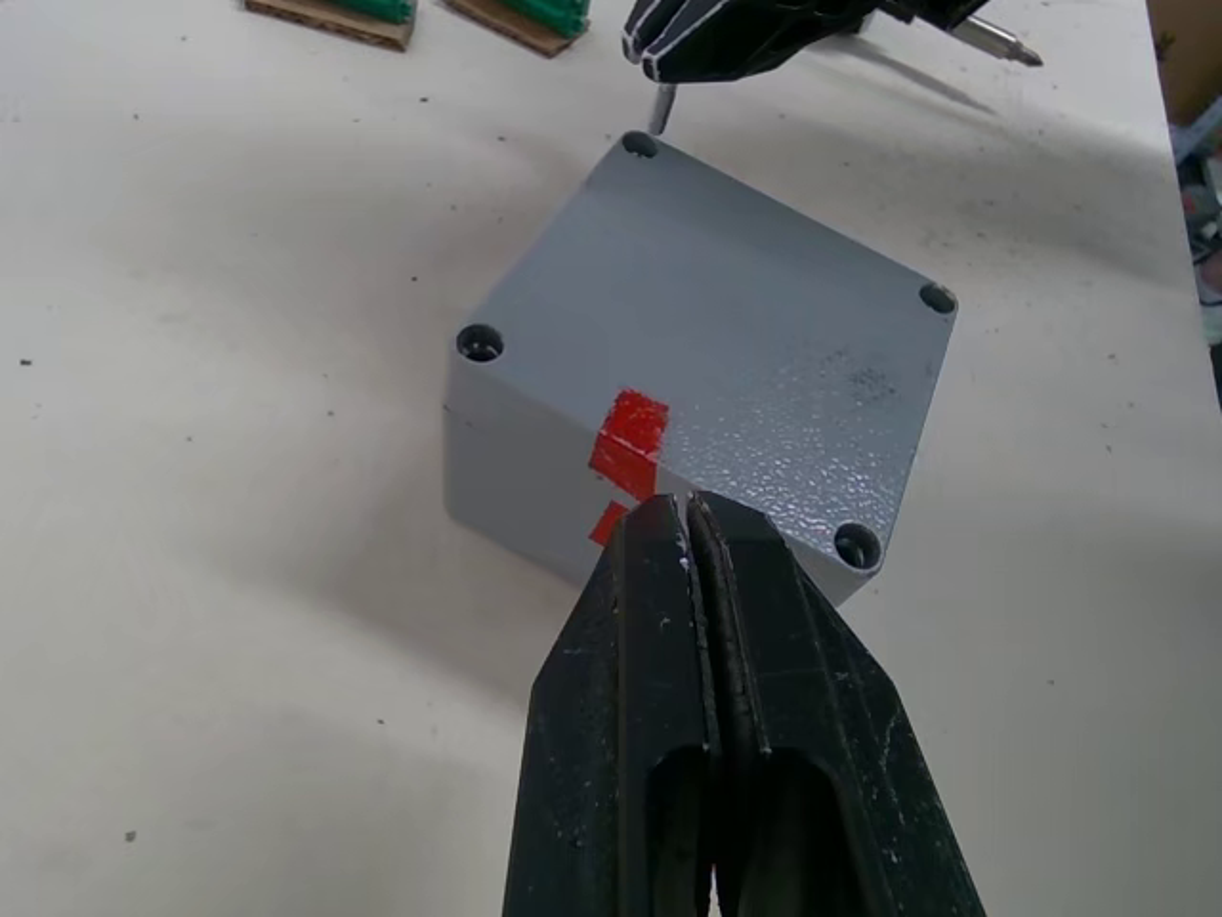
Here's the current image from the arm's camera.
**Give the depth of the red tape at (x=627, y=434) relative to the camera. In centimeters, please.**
~11.3 cm.

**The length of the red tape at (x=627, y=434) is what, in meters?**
~0.015 m.

